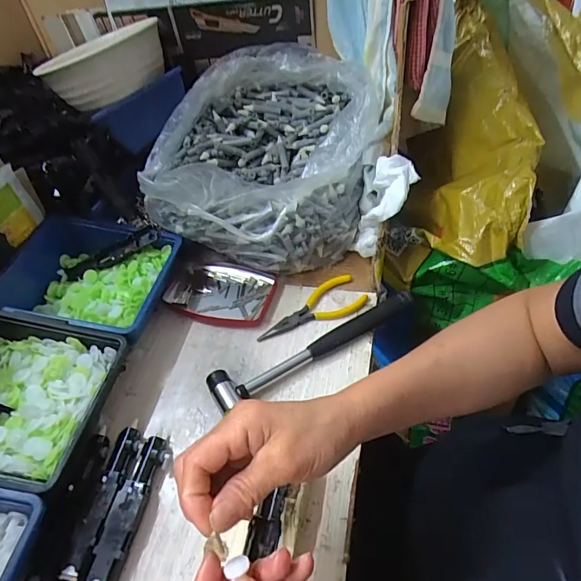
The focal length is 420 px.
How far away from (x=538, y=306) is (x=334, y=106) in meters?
0.37

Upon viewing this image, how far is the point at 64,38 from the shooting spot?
62.7 cm

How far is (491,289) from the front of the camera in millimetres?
509

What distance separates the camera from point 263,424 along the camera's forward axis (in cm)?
24.0

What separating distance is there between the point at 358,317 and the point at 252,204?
0.17 m

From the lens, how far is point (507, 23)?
0.54m

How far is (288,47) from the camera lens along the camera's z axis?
54.1 cm

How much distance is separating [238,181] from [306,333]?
0.18 metres

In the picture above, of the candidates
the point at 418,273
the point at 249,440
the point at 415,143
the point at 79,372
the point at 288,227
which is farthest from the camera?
the point at 415,143

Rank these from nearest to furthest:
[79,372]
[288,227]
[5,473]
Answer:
1. [5,473]
2. [79,372]
3. [288,227]

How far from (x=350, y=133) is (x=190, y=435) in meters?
0.35

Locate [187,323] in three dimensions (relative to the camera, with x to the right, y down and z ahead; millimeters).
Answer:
(-116, 37, 471)

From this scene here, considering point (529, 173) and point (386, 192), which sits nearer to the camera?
point (529, 173)

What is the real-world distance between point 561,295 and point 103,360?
393 millimetres

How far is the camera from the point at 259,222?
1.516 feet

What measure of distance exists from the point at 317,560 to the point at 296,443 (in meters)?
0.14

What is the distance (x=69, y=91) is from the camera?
515 mm

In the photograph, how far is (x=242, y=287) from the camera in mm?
502

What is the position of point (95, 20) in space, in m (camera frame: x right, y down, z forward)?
(-0.280, -0.388, 0.603)

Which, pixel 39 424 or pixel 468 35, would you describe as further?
pixel 468 35

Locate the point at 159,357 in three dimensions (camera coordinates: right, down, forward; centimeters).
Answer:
(-14.1, 7.2, 45.1)

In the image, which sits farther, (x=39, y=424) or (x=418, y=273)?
(x=418, y=273)

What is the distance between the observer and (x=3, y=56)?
2.057ft
